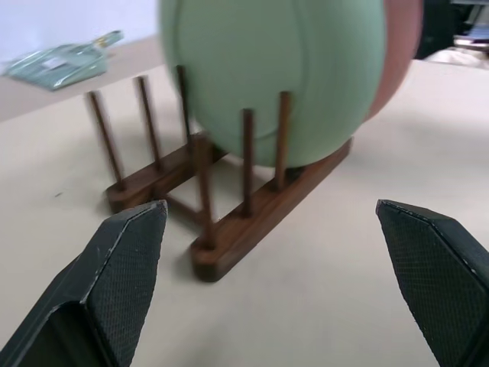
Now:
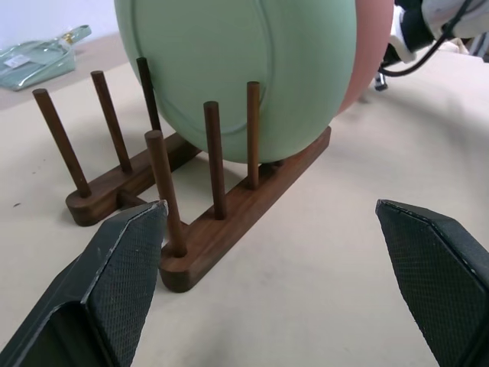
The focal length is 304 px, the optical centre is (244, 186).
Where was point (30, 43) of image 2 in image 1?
[66, 46]
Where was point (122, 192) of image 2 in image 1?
[155, 188]
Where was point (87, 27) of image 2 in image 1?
[120, 32]
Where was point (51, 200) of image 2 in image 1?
[89, 193]
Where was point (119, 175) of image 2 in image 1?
[153, 172]
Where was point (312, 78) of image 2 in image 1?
[341, 90]
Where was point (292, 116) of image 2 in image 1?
[319, 124]
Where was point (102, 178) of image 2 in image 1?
[137, 174]
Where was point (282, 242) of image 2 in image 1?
[304, 243]
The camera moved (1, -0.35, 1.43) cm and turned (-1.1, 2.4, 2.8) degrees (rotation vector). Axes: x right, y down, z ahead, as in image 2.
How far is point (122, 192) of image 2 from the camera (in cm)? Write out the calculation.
Match in image 1: (155, 188)
Lens distortion: small
Corrected for the turn = (155, 188) rotated by (1.1, -2.4, -2.8) degrees = (141, 187)
Parallax in x = 141 − 122 = 19 px
Pixels from centre = 141 − 244 = -103 px
Depth = (focal length × move right − pixels from centre × move ahead) ÷ parallax = (304 × 1 − (-103) × 1.43) ÷ 19 = (304 − (-147.29)) ÷ 19 = 451.29 ÷ 19 = 23.8 cm
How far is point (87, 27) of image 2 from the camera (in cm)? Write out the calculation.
Match in image 1: (120, 32)
Lens distortion: small
Corrected for the turn = (120, 32) rotated by (1.1, -2.4, -2.8) degrees = (96, 28)
Parallax in x = 96 − 87 = 9 px, too small to triangulate
Estimated depth ≈ 57.0 cm
